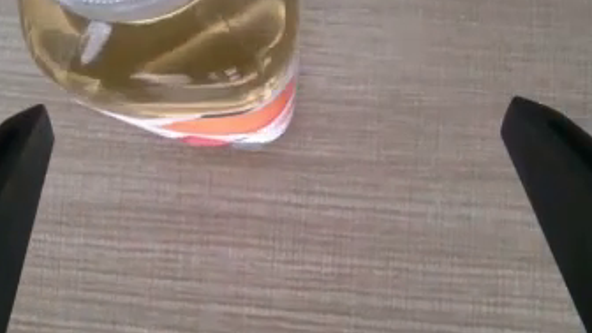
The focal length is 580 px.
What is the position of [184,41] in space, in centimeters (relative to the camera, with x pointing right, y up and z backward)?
(-1.9, 2.1, -9.5)

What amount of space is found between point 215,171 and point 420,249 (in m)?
0.094

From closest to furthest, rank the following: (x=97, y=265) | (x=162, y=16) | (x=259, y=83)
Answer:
(x=162, y=16) → (x=259, y=83) → (x=97, y=265)

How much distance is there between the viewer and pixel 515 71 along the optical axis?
10.18 inches

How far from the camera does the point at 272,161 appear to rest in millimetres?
254

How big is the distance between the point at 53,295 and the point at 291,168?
120mm

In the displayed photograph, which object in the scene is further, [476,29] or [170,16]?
[476,29]

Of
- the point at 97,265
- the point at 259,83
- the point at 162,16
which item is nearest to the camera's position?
the point at 162,16

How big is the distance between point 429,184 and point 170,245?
0.115m

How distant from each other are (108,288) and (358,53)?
15.2 centimetres

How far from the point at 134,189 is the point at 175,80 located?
15.9 cm

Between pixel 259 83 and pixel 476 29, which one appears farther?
pixel 476 29

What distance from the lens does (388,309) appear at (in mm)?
253

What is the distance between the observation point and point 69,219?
0.249 metres

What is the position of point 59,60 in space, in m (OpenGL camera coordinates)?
(-0.044, 0.020, -0.102)

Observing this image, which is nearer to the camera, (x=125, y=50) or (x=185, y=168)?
(x=125, y=50)

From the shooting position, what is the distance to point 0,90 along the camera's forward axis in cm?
25.2

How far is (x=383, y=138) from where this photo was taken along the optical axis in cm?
25.6

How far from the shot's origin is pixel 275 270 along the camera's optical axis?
25.1 centimetres

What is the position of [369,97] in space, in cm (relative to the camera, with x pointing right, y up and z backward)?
(3.1, 3.0, -25.6)

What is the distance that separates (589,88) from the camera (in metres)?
0.258

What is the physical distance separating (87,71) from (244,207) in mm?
156

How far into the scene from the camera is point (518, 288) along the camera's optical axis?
254mm
